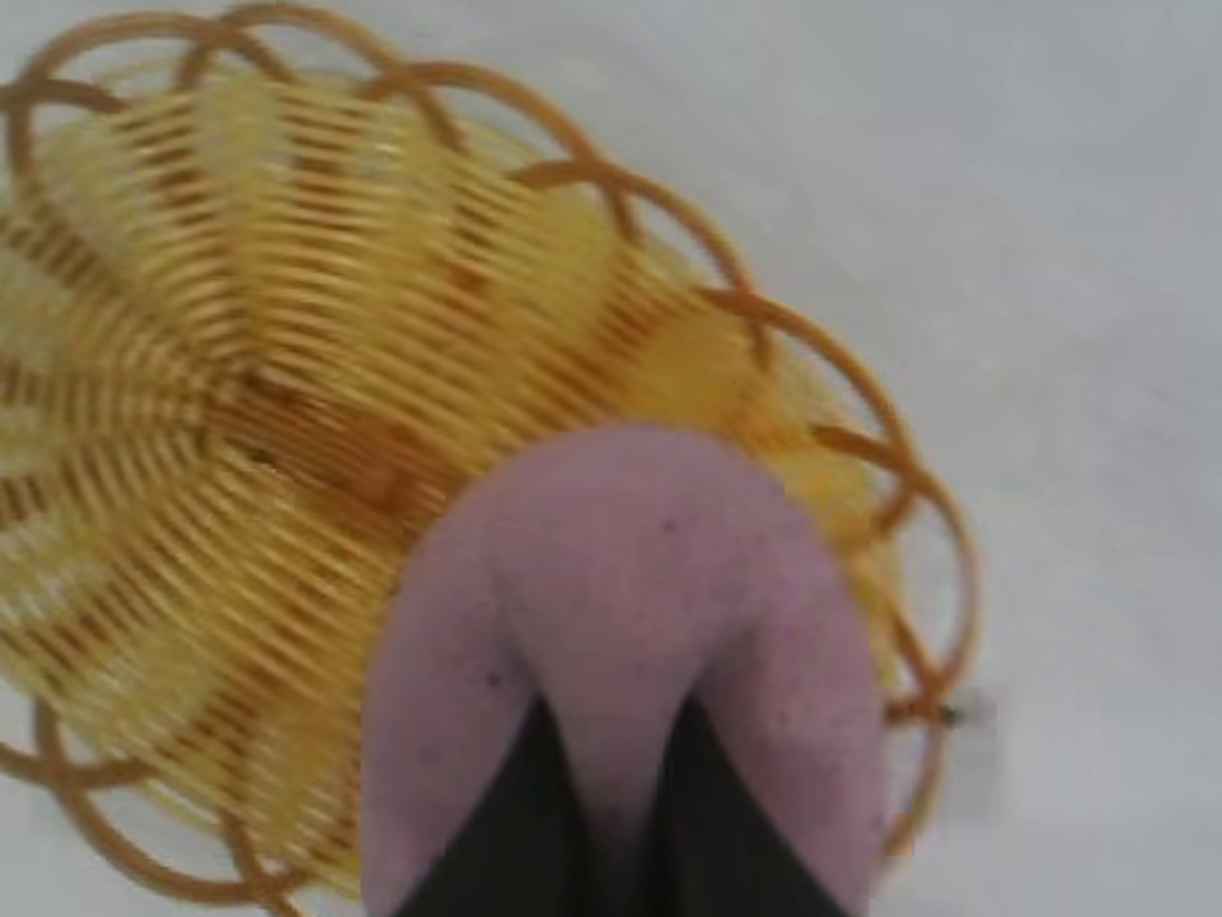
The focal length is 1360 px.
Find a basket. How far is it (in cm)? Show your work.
Location: (253, 295)
Endpoints: (117, 862), (651, 183)
Size in pixels = sqrt((651 - 117)^2 + (862 - 183)^2) = 864 px
Physical size ≈ 14.5 cm
Depth = focal length * physical size / size in pixels = 1360 * 14.5 / 864 = 22.8 cm
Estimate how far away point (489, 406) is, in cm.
23.0
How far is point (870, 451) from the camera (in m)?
0.242
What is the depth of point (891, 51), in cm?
24.8
